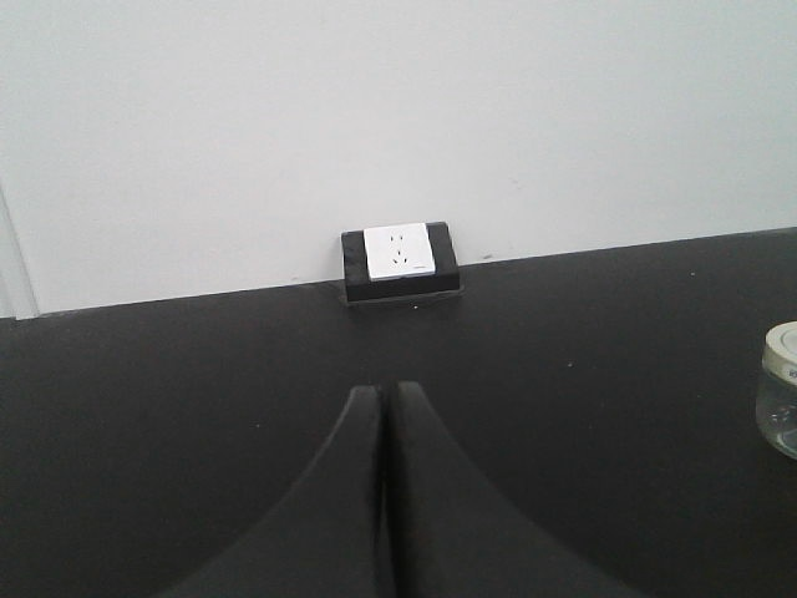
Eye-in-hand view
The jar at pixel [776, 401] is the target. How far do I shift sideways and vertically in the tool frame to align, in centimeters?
right by 27 cm, down by 16 cm

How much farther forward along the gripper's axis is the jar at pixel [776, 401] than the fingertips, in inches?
approximately 10 in

